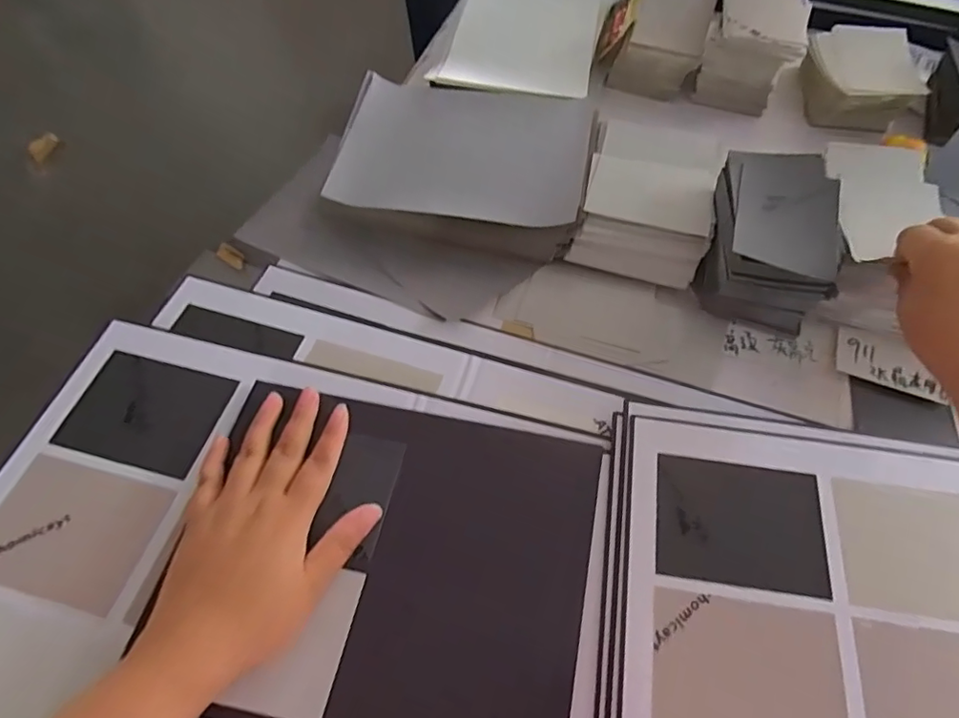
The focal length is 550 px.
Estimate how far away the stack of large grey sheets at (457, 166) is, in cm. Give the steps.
Edge pixels: (344, 129), (586, 186)
Actual size ≈ 23.9 cm
Size in the image = √((586 - 344)² + (186 - 129)²) = 249 px
Distance = focal length × actual size / size in the image = 550 × 23.9 / 249 = 52.8 cm
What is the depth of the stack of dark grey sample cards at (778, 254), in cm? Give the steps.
Edge pixels: (793, 153), (793, 335)
Actual size ≈ 15.8 cm
Size in the image = 335 - 153 = 182 px
Distance = focal length × actual size / size in the image = 550 × 15.8 / 182 = 47.7 cm
